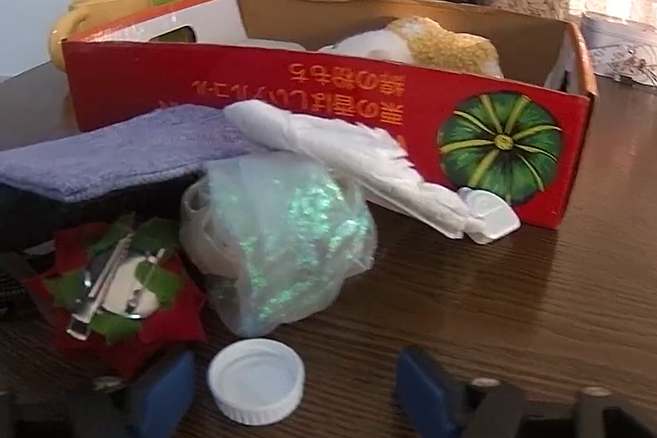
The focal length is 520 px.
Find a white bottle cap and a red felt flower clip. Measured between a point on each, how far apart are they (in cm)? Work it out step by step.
White bottle cap: at (254, 380), depth ≈ 16.0 cm
Red felt flower clip: at (125, 289), depth ≈ 16.2 cm
Gap in the image plane ≈ 5.1 cm
Depth gap = 16.2 - 16.0 = 0.2 cm
Distance = √(gap in the image plane² + depth gap²) = √(5.1² + 0.2²) = 5.1 cm
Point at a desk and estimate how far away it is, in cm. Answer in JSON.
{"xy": [644, 289], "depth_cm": 20.0}
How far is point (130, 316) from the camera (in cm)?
15.8
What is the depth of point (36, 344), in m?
0.183
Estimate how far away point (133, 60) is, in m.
0.293
